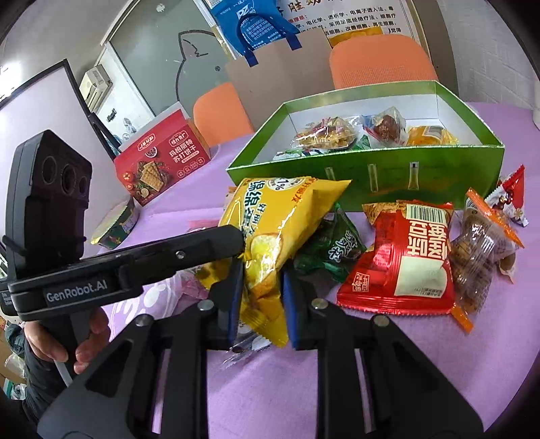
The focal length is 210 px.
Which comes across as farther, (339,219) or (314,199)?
(339,219)

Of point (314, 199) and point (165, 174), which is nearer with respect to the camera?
point (314, 199)

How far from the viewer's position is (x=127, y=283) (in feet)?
0.220

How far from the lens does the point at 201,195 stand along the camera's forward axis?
36.3 centimetres

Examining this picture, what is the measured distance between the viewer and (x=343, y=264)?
0.421 feet

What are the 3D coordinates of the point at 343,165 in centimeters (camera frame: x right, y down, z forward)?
(6.7, -3.8, 15.4)

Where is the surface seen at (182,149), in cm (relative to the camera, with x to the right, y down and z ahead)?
(-18.1, -14.6, 44.3)

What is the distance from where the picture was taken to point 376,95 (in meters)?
0.249

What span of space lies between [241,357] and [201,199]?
275mm

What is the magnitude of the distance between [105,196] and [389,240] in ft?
2.820

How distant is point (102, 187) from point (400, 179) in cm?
86.5

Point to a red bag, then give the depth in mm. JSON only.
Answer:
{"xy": [408, 260], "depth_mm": 94}

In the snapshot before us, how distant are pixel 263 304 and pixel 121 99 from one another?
6.527 ft

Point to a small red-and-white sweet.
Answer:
[513, 194]

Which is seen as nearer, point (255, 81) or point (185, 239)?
point (185, 239)

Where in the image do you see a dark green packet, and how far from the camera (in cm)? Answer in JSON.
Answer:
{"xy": [332, 247], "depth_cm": 13.1}

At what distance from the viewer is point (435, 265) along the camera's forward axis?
0.271 ft

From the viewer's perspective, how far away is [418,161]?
11.9 centimetres

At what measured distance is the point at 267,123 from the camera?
287 millimetres

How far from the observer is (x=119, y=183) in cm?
70.0
